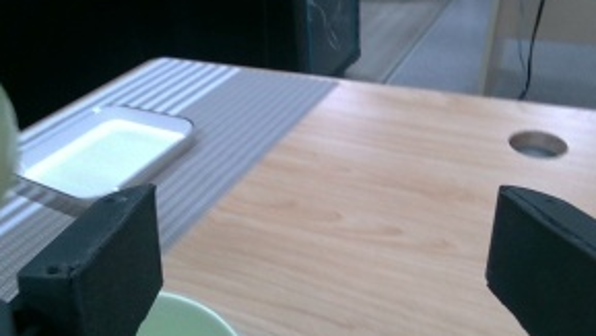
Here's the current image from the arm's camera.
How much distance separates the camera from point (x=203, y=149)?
46.5 cm.
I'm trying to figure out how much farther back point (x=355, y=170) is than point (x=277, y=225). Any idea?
5.5 cm.
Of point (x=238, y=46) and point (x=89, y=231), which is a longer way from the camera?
Point (x=238, y=46).
